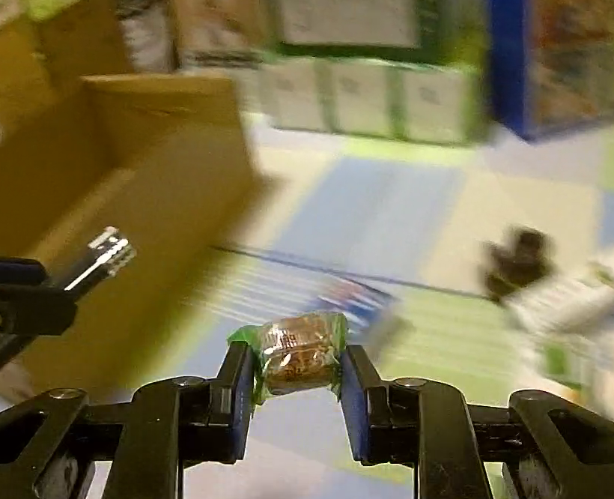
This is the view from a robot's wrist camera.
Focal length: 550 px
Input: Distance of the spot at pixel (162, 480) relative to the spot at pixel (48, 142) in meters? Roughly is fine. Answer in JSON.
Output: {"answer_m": 0.59}
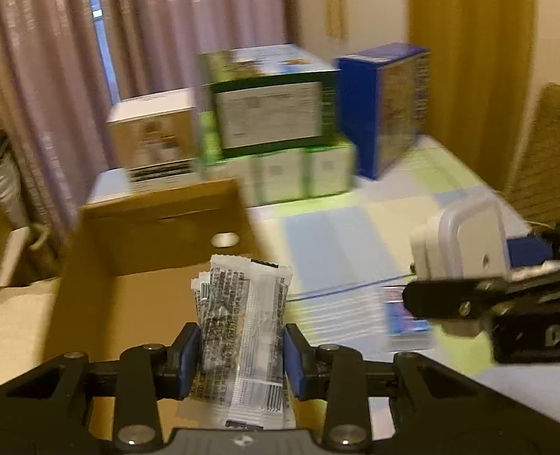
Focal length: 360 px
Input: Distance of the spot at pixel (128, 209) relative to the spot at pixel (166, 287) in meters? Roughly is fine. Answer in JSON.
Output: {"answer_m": 0.12}
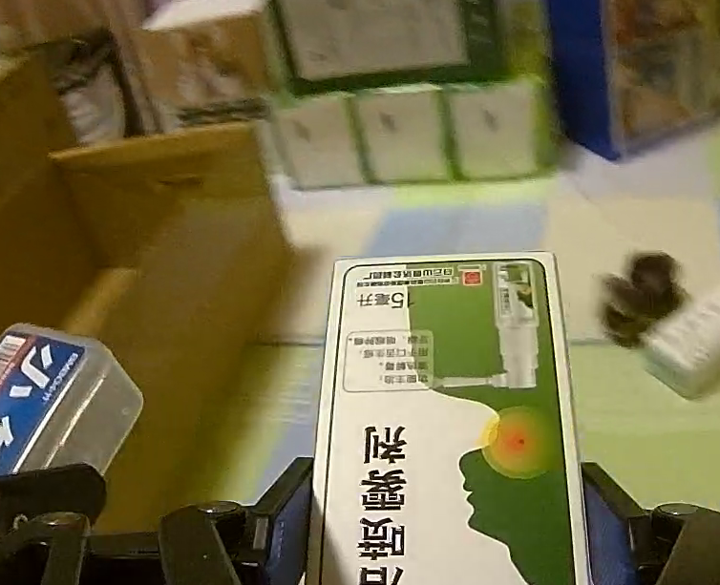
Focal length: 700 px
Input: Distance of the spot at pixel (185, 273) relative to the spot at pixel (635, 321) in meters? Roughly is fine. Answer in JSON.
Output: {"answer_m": 0.28}
